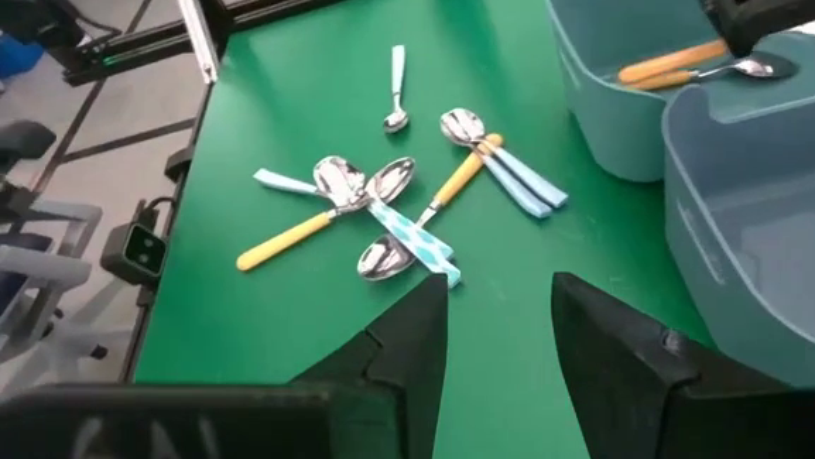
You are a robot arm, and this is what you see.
If this camera image were flipped horizontally twice, which side of the orange handle at (692, 55) would the teal-and-white diamond handle at (431, 250) be on: right or left?
(A) left (B) right
A
With x growing to the right, is centre_x minus the teal bin at (626, 16)'s x greater than zero?
(A) no (B) yes
A
Viewed from the camera, which direction does the teal-and-white diamond handle at (431, 250) move if it trades places with the orange handle at (692, 55): right or left?
(A) right (B) left
A
